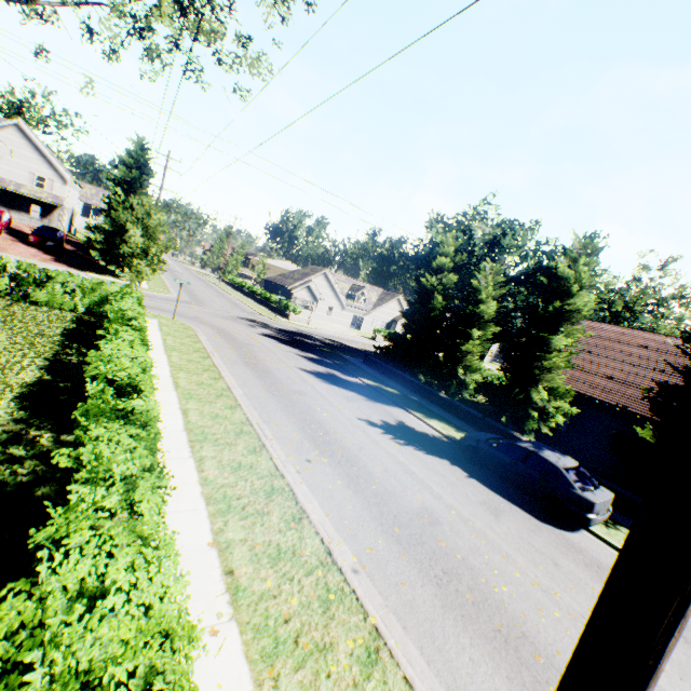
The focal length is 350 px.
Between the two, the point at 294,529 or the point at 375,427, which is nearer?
the point at 294,529

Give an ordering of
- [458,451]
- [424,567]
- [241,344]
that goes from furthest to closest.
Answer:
[241,344] → [458,451] → [424,567]

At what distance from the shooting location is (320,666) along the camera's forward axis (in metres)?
4.34

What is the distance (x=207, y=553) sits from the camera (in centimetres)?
548

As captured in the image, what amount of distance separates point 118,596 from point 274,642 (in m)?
2.76

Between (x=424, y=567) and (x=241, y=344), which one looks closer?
(x=424, y=567)

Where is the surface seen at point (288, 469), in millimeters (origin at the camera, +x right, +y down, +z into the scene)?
(-1452, 3167, 8852)

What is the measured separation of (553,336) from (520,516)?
32.5ft

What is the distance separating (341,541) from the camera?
6.84 metres

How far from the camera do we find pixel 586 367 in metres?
19.2

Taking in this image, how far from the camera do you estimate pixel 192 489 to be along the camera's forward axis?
6828 millimetres

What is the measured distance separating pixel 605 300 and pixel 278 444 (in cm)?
4980

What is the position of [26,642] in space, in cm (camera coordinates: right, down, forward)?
(-221, 206, 239)

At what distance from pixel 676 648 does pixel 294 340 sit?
2441 cm

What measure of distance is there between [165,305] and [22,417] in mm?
20020

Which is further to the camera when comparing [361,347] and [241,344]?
[361,347]

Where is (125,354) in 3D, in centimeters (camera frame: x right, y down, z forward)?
(-511, 21, 804)

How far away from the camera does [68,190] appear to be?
43.0 metres

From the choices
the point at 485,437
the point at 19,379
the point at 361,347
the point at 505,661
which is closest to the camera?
the point at 505,661

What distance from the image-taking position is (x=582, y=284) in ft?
53.7

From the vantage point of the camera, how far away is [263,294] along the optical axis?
163ft

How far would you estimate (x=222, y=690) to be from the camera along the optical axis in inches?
150

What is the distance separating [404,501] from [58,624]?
305 inches
